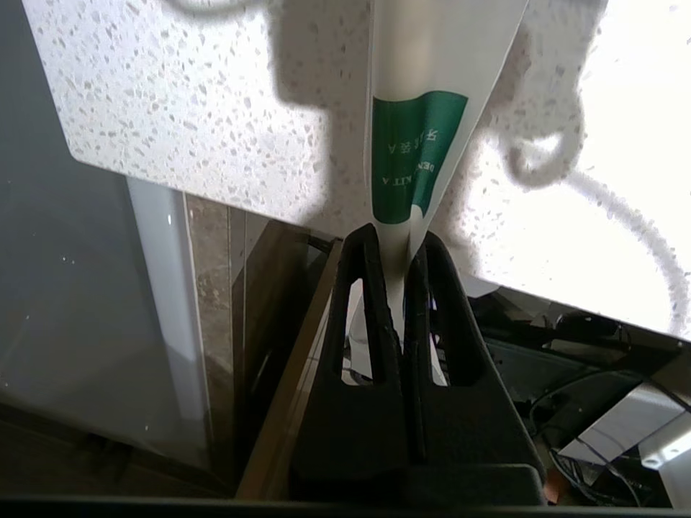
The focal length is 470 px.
### From where the camera is, is the point at 616,185 the more distant one compared to the slim toiletry @ 421,143? Reply YES or NO.
YES

### Distance of the point at 151,471 from the lens, in centimetres?
135.1

### Please report the distance between the lens and the point at 628,147. (in centimetres)
18.7

### Is the point at 175,26 nearer than 50 cm to the camera or not? Reply YES or NO.
YES

### Which of the two, the point at 130,375 or the point at 267,173, is further from the camera?
point at 130,375

### Could you estimate how far the point at 172,432 is from the camera, in centimetres?
118.0

### Give the 3D distance separating the point at 175,26 and the slim toiletry @ 421,143. (in centimetres)
15.1

### How far off is the point at 130,375 from the point at 151,471, in centimetres?
48.4

